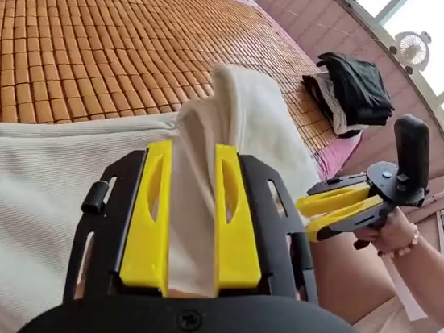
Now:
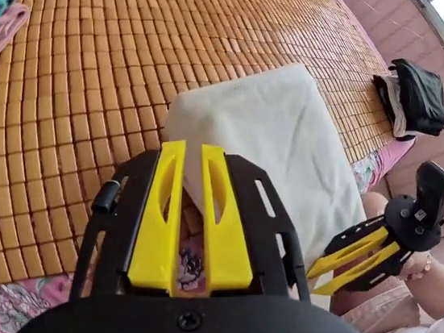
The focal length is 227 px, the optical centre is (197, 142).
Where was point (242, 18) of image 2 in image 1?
[137, 28]
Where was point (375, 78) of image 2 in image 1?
[305, 78]
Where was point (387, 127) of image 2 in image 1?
[326, 126]
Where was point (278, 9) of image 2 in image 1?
[185, 19]
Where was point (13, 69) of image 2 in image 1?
out of view
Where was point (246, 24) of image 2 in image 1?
[141, 34]
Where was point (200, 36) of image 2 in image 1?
[80, 50]
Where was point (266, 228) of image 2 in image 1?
on the gripper
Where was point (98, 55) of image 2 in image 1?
out of view
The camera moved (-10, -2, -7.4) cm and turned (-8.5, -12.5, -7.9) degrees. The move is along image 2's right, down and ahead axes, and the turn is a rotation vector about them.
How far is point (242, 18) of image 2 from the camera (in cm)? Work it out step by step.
Same point in image 1: (137, 28)
Lens distortion: too large to triangulate
Depth by eye: about 47.8 cm
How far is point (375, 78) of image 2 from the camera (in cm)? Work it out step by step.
Same point in image 1: (305, 78)
Lens distortion: too large to triangulate
Depth by eye: about 64.7 cm
